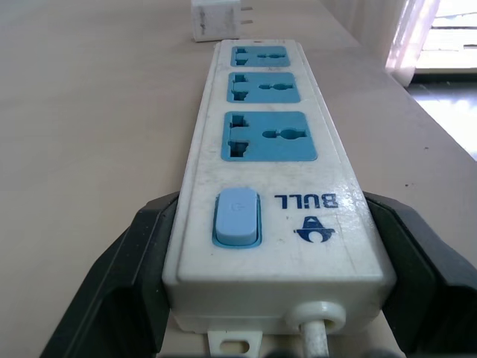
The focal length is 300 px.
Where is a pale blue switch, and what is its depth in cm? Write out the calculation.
Location: (237, 212)
Endpoints: (216, 217), (258, 217)
Apparent size = 258 - 216 = 42 px
Physical size ~ 1.1 cm
Distance from the camera = focal length * physical size / apparent size = 300 * 1.1 / 42 = 7.9 cm
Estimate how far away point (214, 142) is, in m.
0.109
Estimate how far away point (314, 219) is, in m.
0.080
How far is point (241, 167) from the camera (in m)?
0.097
